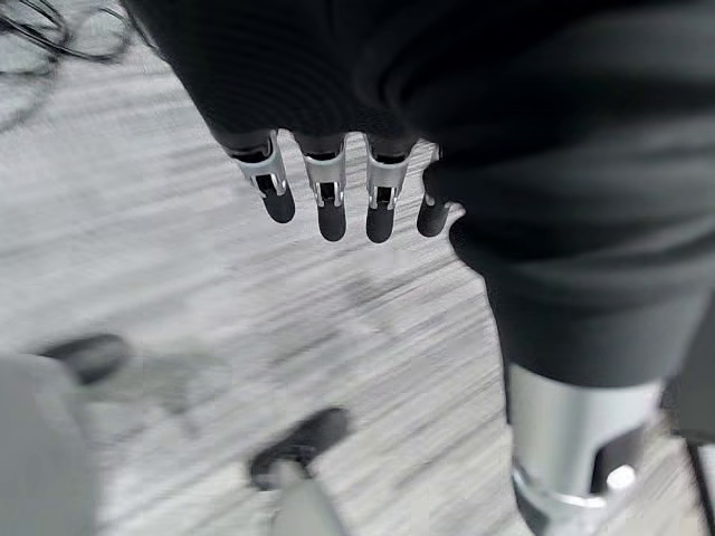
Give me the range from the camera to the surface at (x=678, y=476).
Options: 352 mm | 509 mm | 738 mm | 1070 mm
1070 mm

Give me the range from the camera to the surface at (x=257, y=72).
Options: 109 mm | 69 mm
69 mm

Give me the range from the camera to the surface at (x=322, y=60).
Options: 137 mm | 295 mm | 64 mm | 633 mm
64 mm

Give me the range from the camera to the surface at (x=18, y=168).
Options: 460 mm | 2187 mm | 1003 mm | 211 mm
460 mm

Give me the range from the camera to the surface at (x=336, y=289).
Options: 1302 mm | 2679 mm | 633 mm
633 mm

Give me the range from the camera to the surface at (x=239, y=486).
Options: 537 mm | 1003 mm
537 mm

